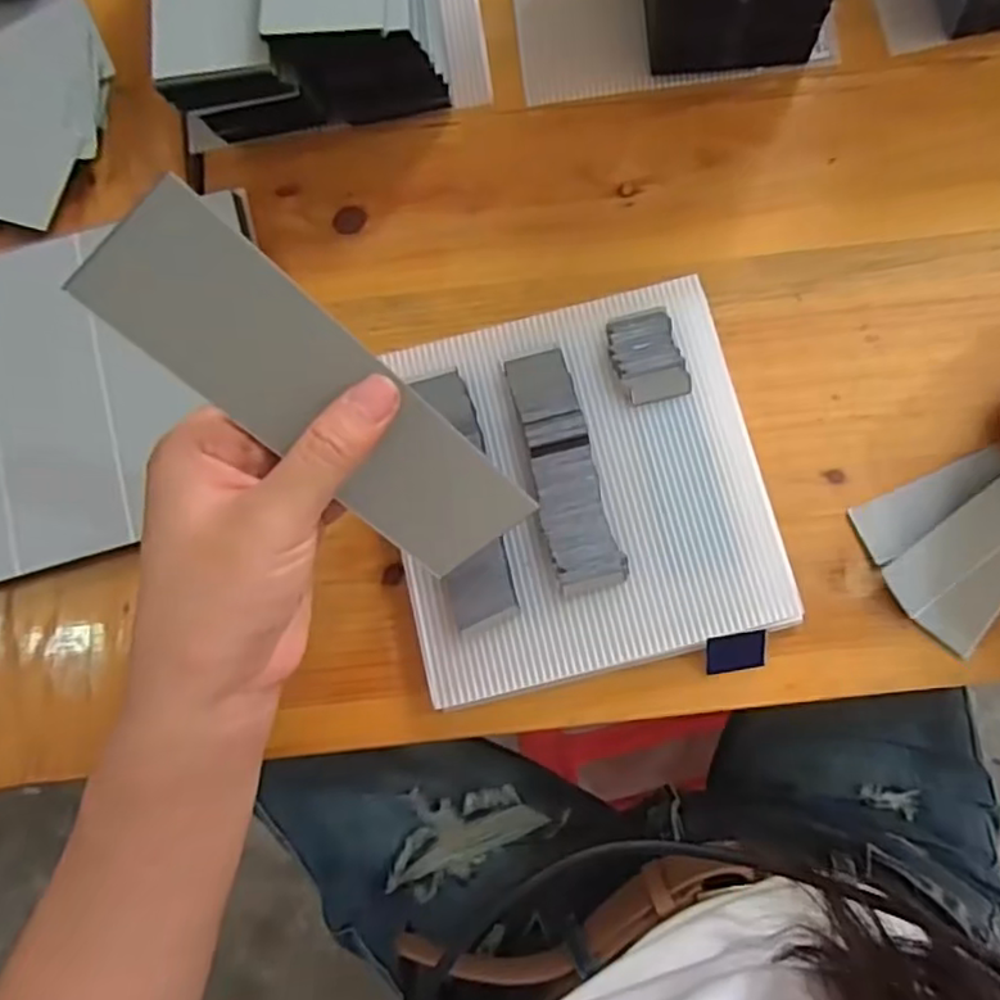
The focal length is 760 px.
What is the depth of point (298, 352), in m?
0.25
